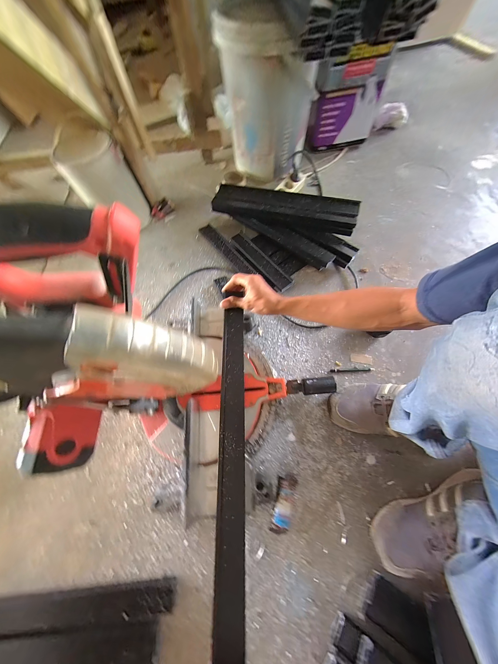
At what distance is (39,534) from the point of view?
1.458 feet

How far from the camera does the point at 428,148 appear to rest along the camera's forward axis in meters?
0.82

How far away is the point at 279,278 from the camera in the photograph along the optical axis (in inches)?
24.66

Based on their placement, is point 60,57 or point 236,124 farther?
point 236,124

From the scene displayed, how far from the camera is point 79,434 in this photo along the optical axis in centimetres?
33.4

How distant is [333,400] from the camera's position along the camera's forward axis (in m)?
0.48

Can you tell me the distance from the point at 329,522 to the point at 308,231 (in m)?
0.73

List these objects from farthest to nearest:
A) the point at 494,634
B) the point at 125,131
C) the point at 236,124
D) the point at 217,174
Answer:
1. the point at 217,174
2. the point at 236,124
3. the point at 125,131
4. the point at 494,634

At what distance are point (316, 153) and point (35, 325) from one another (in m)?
1.07

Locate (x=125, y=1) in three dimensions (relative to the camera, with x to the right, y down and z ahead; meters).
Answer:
(-0.891, -2.392, 1.540)

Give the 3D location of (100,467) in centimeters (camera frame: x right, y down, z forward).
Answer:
(-34.2, 31.3, 49.1)

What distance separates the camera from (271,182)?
0.86 m

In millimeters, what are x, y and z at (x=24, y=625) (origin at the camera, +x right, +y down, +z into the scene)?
(-406, 531, 385)

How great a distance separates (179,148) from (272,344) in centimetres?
85.3

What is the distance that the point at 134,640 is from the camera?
0.37 m

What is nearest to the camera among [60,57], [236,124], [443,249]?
[60,57]

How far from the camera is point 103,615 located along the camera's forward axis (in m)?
0.39

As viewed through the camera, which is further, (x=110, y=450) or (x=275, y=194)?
(x=275, y=194)

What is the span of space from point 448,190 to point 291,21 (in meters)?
0.68

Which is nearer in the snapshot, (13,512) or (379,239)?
(13,512)

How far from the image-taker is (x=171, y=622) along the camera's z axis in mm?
384

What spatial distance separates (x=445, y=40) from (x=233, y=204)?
1.25m

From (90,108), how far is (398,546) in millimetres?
1114
